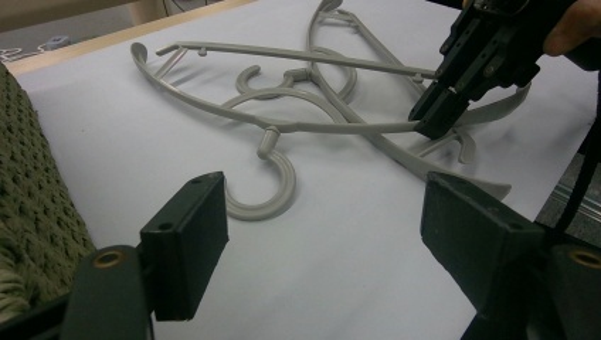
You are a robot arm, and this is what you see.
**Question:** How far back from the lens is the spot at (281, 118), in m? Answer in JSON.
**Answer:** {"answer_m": 0.306}

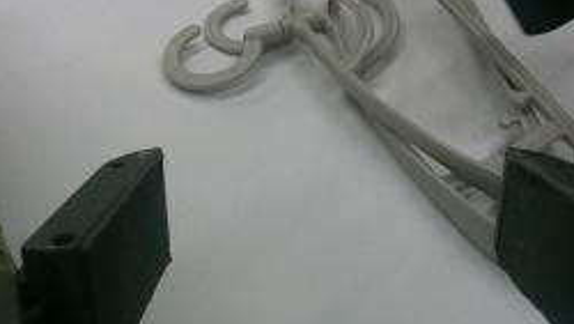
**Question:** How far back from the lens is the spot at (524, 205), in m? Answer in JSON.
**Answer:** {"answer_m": 0.091}

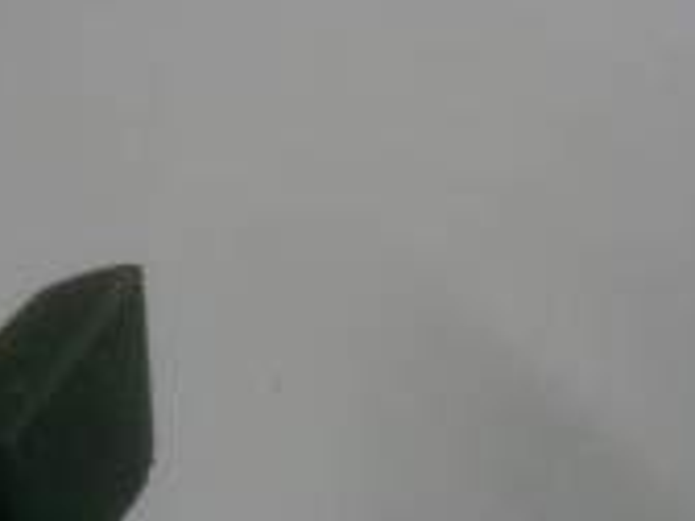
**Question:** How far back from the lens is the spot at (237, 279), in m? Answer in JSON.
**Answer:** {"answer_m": 0.237}

